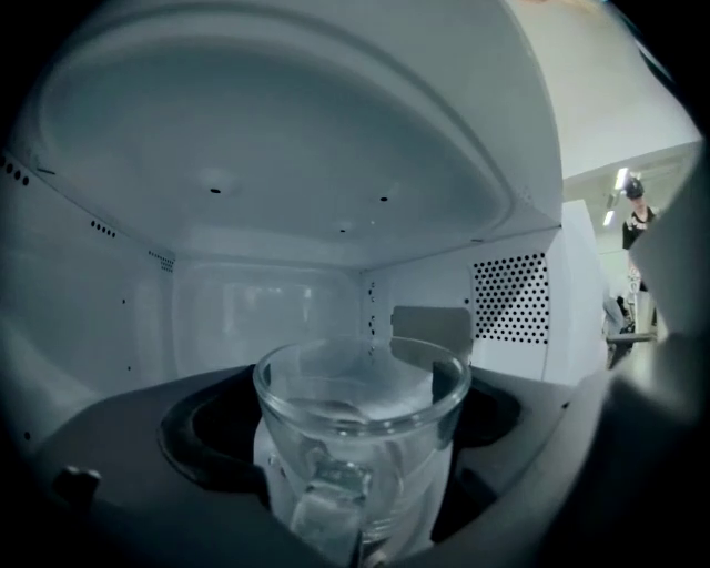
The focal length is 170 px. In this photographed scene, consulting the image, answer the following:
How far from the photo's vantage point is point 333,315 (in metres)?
0.265

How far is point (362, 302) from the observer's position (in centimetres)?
28.4

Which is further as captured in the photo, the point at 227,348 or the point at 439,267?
the point at 227,348

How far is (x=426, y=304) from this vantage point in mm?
174

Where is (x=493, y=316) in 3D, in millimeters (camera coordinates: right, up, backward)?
(113, -27, -112)

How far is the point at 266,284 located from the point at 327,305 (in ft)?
0.318

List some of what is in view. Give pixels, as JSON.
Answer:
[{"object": "cup", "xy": [362, 445]}]

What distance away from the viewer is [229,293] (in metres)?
0.190

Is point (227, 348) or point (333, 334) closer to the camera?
point (227, 348)

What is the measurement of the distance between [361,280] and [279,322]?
14.8 cm

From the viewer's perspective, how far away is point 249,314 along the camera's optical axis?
20.3 cm

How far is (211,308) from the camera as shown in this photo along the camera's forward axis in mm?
178

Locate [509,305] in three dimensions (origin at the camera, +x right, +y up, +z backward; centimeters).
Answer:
(12.1, -1.7, -10.2)

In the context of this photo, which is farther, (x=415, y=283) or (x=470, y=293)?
(x=415, y=283)

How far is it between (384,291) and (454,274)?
0.110 metres

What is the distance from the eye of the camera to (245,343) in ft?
0.647

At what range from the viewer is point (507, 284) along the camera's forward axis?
10.3 cm

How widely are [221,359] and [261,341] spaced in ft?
0.205
